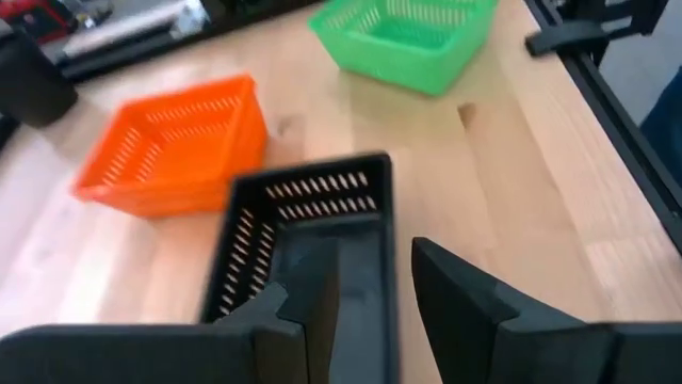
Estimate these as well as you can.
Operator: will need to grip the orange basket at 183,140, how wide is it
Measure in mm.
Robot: 166 millimetres
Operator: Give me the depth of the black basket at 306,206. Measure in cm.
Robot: 25.8 centimetres
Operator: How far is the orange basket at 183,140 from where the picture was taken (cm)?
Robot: 37.5 centimetres
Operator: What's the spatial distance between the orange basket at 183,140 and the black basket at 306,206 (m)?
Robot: 0.199 metres
